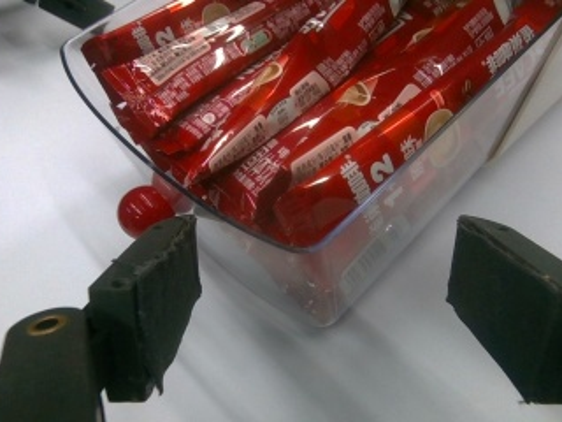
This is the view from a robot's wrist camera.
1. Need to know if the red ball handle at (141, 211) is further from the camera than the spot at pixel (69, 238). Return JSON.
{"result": false}
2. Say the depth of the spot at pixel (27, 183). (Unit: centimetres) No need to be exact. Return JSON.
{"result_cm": 18}
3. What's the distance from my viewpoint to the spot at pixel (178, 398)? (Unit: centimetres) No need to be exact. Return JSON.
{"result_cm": 12}
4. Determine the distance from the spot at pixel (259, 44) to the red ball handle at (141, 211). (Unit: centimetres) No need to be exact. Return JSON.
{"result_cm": 8}
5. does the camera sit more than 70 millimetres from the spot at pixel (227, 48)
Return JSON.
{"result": true}
